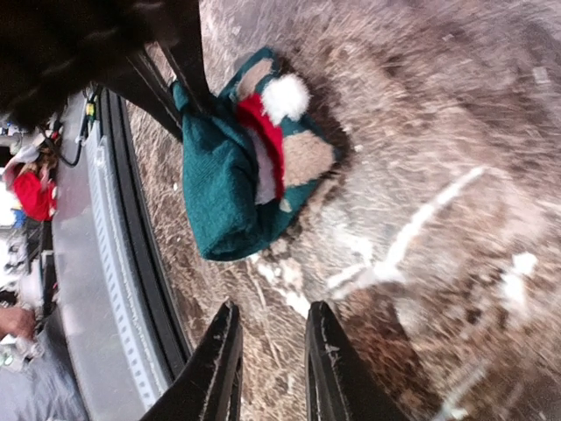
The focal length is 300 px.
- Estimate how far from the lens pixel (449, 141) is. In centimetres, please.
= 8.2
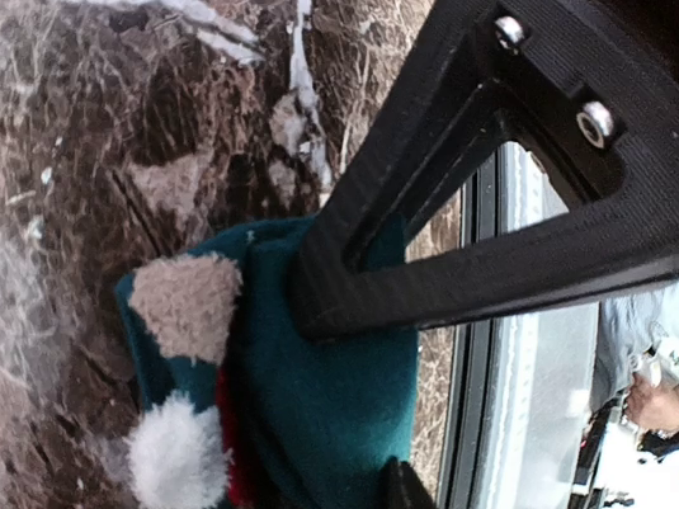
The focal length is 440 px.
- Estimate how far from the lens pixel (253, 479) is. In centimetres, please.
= 7.3
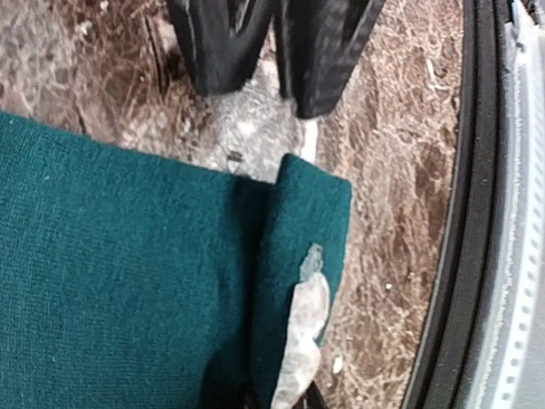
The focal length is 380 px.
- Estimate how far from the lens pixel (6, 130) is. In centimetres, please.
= 6.6
